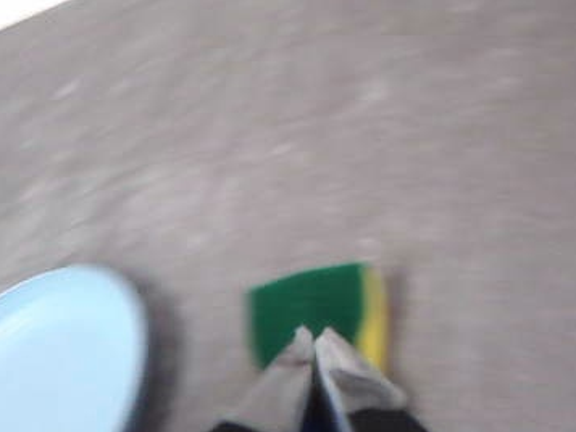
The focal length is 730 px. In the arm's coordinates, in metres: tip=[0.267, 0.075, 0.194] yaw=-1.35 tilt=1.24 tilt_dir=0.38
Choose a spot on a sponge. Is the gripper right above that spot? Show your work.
Sponge: at (312, 310)
Spot straight below the gripper: below the image
Error right in the image: about -0.067 m
Error up in the image: about 0.143 m
Image right, in the arm's axes = (cos(yaw), sin(yaw)) = (cos(-1.35), sin(-1.35)) = (0.219, -0.976)
Image up, in the arm's axes = (-sin(yaw), cos(yaw)) = (0.976, 0.219)
Move = error right * image right + error up * image up = -0.067 * (0.219, -0.976) + 0.143 * (0.976, 0.219) = (0.125, 0.097) m
New position = tip + move = (0.267, 0.075) + (0.125, 0.097) = (0.392, 0.172) m
Distance to move = sqrt(0.125^2 + 0.097^2) = 0.158 m
Lined up (within 0.02 m)? 0.158 >= 0.02, so no
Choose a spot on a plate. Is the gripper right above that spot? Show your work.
Plate: at (13, 394)
Spot straight below the gripper: below the image
Error right in the image: about -0.290 m
Error up in the image: about 0.181 m
Image right, in the arm's axes = (cos(yaw), sin(yaw)) = (cos(-1.35), sin(-1.35)) = (0.219, -0.976)
Image up, in the arm's axes = (-sin(yaw), cos(yaw)) = (0.976, 0.219)
Move = error right * image right + error up * image up = -0.290 * (0.219, -0.976) + 0.181 * (0.976, 0.219) = (0.113, 0.323) m
New position = tip + move = (0.267, 0.075) + (0.113, 0.323) = (0.380, 0.398) m
Distance to move = sqrt(0.113^2 + 0.323^2) = 0.342 m
Lined up (within 0.02 m)? 0.342 >= 0.02, so no
